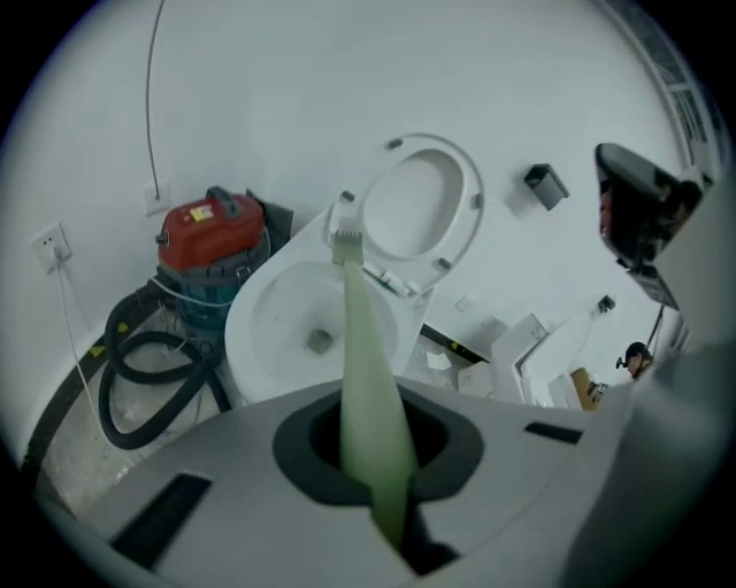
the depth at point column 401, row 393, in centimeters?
Point column 401, row 393 has a depth from the camera of 8.3 centimeters.
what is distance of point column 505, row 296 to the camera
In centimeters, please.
In camera coordinates, point column 505, row 296 has a depth of 85.2 centimeters.
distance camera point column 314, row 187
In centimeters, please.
The z-distance from the camera to point column 314, row 187 is 73.5 centimeters.
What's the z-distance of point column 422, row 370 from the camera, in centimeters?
The camera sees point column 422, row 370 at a depth of 93.2 centimeters.
